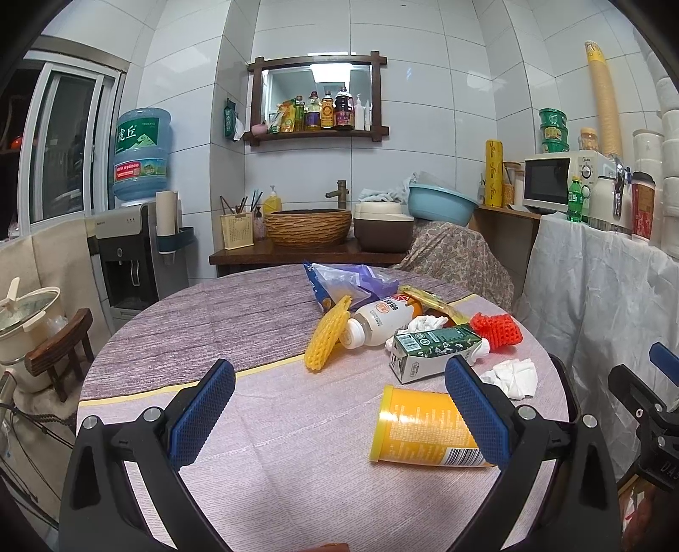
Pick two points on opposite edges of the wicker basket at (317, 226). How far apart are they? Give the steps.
True size ≈ 14.1 cm
Opposite edges: (307, 210), (308, 246)
Size in the image = √((308 − 307)² + (246 − 210)²) = 36 px
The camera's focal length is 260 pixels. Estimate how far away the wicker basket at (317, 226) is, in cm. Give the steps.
Distance from the camera = focal length × true size ÷ size in the image = 260 × 14.1 ÷ 36 = 101.8 cm
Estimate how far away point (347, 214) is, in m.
1.037
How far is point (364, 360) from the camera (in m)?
0.338
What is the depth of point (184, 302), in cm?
49.2
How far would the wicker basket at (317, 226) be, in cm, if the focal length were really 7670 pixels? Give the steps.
Distance from the camera = focal length × true size ÷ size in the image = 7670 × 14.1 ÷ 36 = 3004.1 cm
